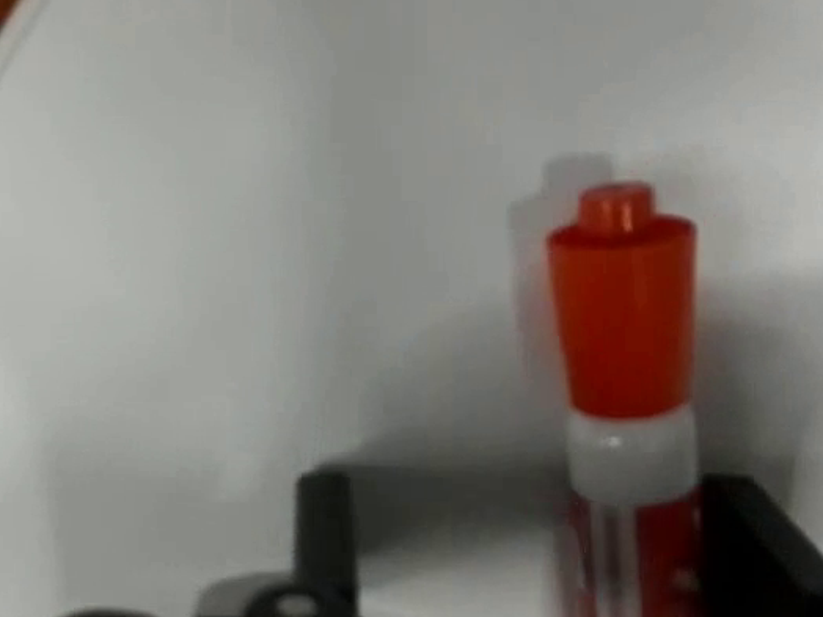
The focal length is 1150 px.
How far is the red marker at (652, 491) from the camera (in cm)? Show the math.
Physical size ~ 1.6 cm
Opposite edges: (574, 493), (695, 491)
Size in pixels = sqrt((695 - 574)**2 + (493 - 491)**2) = 121 px
Depth = focal length * physical size / size in pixels = 1150 * 1.6 / 121 = 15.2 cm
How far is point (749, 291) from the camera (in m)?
0.155
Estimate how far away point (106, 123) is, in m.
0.134
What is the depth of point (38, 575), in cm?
16.2
